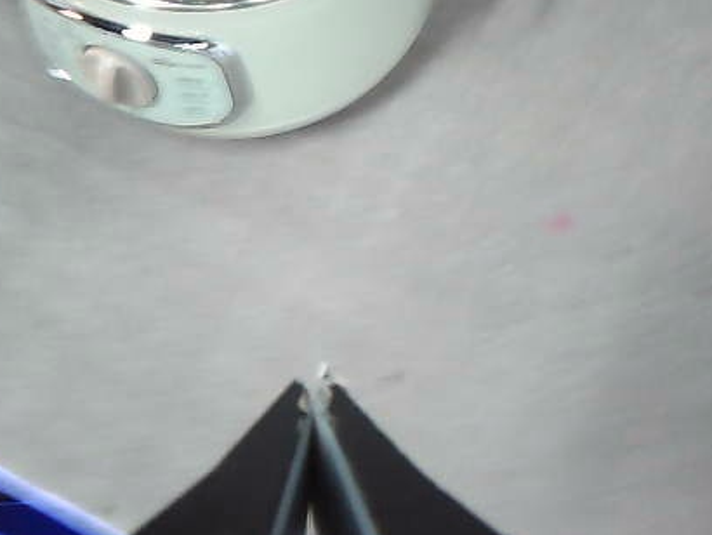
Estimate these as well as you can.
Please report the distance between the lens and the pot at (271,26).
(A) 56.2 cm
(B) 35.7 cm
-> (B) 35.7 cm
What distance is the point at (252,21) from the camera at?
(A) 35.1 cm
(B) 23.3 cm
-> (A) 35.1 cm
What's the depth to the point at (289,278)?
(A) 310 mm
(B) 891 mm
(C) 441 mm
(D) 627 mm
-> (C) 441 mm
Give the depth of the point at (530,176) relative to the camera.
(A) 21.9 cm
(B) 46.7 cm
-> (B) 46.7 cm
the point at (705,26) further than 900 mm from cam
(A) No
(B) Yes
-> (A) No
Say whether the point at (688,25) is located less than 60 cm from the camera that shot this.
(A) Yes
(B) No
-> (A) Yes
